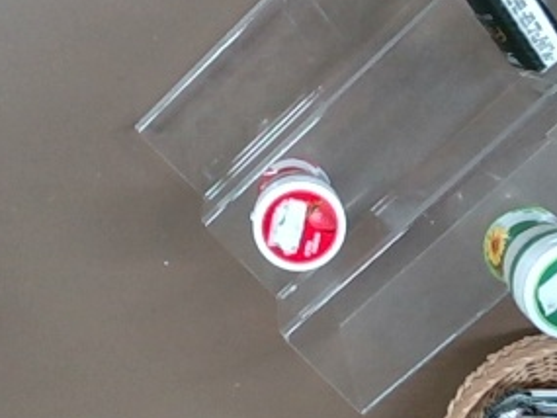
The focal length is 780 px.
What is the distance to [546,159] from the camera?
50.6cm

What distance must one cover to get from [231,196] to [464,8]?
0.221m

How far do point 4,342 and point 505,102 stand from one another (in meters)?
0.443

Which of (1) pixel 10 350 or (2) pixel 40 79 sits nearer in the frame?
(2) pixel 40 79

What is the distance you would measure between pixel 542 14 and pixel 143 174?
1.055 ft

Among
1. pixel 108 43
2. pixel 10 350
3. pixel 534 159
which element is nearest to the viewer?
pixel 534 159

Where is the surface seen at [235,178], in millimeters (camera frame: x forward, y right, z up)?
(588, -33, 23)

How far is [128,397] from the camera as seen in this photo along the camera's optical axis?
0.651m

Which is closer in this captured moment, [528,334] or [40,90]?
[40,90]

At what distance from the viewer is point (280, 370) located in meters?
0.646

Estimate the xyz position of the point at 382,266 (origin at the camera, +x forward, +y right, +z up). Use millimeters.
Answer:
(590, 78, -44)

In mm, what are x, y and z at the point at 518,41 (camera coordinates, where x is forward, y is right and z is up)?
(419, 130, 91)

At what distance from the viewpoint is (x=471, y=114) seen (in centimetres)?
59.7

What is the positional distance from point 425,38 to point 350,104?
2.92 inches

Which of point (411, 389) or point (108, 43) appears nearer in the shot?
point (108, 43)

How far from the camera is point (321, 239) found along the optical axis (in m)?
0.410

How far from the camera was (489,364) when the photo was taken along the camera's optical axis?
61.4 cm

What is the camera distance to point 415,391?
0.662m

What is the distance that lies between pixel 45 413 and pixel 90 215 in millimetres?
178

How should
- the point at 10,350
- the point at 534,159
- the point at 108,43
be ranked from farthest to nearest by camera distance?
the point at 10,350 → the point at 108,43 → the point at 534,159

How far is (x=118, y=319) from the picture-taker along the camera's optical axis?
0.632 meters

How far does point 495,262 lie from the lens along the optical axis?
1.453 ft

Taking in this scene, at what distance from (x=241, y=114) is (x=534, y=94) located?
0.220 meters
